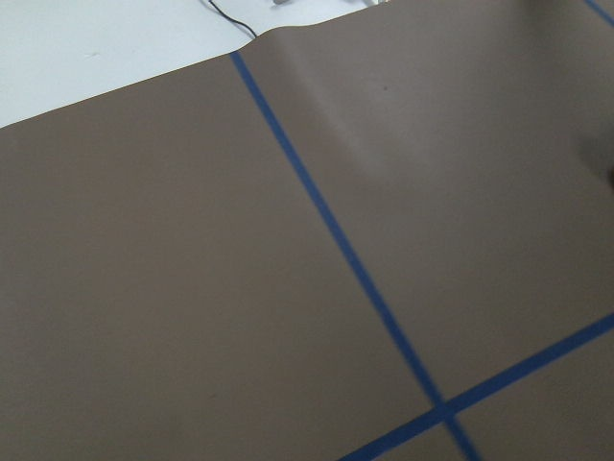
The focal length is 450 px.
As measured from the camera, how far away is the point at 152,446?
310mm

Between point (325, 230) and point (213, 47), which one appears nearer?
point (325, 230)

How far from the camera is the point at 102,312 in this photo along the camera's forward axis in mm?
353

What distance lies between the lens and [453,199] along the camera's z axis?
392mm

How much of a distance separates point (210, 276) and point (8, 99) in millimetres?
449

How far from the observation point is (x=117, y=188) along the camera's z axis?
1.326 ft

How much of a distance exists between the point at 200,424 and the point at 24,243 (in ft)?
0.718

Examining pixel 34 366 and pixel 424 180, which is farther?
pixel 424 180

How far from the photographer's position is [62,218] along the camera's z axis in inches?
15.41

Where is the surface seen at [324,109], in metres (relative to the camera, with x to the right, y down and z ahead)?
(0.017, -0.121, 0.439)

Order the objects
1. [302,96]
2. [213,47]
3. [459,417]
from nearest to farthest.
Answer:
[459,417]
[302,96]
[213,47]

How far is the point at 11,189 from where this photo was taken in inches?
15.96

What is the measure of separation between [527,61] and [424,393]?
35.7 cm

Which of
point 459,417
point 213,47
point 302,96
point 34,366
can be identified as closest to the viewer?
point 459,417

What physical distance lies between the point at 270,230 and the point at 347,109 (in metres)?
0.151

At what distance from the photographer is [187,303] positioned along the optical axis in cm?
35.5

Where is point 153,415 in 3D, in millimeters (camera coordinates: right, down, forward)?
(-110, 130, 319)

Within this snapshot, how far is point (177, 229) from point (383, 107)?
0.229 m

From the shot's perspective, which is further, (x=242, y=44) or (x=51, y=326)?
(x=242, y=44)

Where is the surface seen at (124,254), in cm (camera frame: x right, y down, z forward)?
(-15.4, 1.8, 37.5)

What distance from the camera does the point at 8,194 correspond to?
40.3 cm

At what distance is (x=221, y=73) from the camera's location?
18.22 inches

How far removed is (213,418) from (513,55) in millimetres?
452
